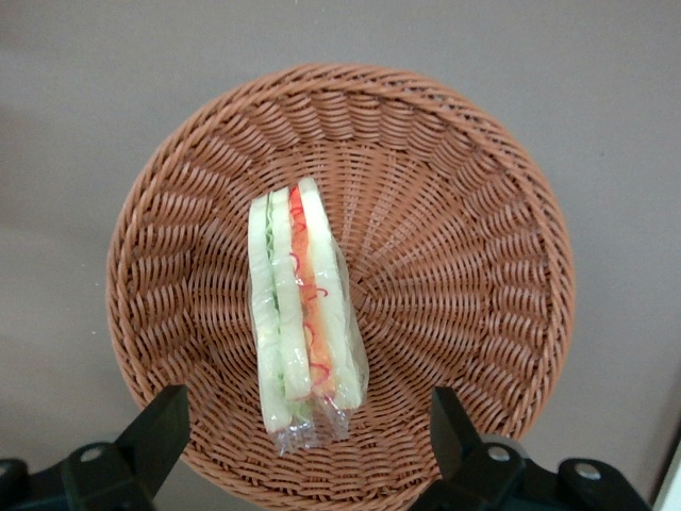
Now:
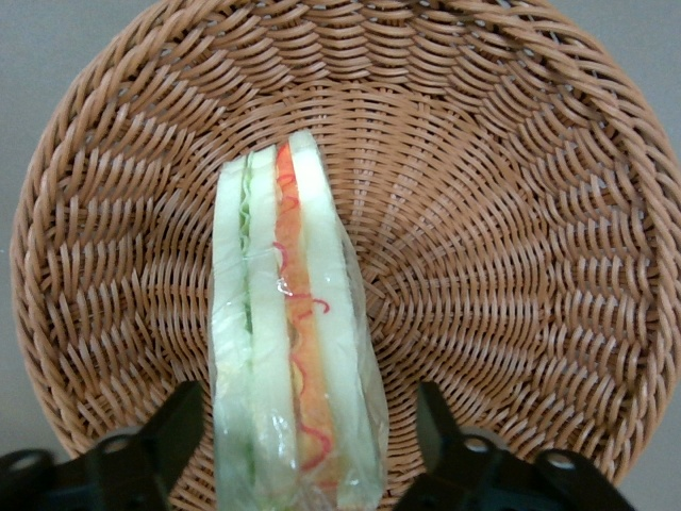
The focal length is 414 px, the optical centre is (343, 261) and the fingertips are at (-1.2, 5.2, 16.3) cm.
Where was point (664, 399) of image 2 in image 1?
[561, 358]
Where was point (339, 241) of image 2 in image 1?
[334, 252]
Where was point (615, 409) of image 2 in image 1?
[530, 368]
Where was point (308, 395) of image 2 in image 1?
[316, 344]
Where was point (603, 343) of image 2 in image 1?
[523, 322]
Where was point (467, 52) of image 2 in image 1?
[417, 125]
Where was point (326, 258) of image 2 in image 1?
[324, 262]
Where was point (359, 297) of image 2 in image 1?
[347, 288]
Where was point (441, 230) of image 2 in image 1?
[406, 244]
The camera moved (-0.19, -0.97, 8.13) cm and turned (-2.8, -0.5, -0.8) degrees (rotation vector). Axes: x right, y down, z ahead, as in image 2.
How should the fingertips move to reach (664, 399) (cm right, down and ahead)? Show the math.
Match in image 1: (561, 358)
Lens distortion: small
With the camera's turn undone = (561, 358) rotated by (2.8, 0.5, 0.8) degrees = (562, 340)
Shift in x = 562 − 664 = -102 px
Pixels from centre = 562 − 343 = 219 px
Depth = (focal length × move right − pixels from centre × move ahead) ÷ shift = (414 × (-0.19) − 219 × 8.13) ÷ (-102) = (-78.66 − 1780.47) ÷ (-102) = -1859.13 ÷ (-102) = 18.2 cm
Right of the camera = (x − centre x) × depth ÷ focal length = (664 − 343) × 18.2 ÷ 414 = 14.1 cm
Down from the camera = (y − centre y) × depth ÷ focal length = (399 − 261) × 18.2 ÷ 414 = 6.1 cm
From the fingertips = (right, down, depth) − fingertips = (14.1, 6.1, 18.2) − (-1.2, 5.2, 16.3) = (15.3, 0.9, 1.9) cm
Between the fingers? no
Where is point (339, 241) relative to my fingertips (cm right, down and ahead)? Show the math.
Match in image 1: (334, 252)
Lens distortion: small
With the camera's turn undone = (334, 252) rotated by (2.8, 0.5, 0.8) degrees = (338, 232)
Shift in y = 232 − 241 = -9 px, too small to triangulate
Depth by eye ≈ 14.9 cm
Right of the camera = (x − centre x) × depth ÷ focal length = (339 − 343) × 14.9 ÷ 414 = -0.1 cm
Down from the camera = (y − centre y) × depth ÷ focal length = (241 − 261) × 14.9 ÷ 414 = -0.7 cm
From the fingertips = (right, down, depth) − fingertips = (-0.1, -0.7, 14.9) − (-1.2, 5.2, 16.3) = (1.1, -5.9, -1.4) cm
Between the fingers? no
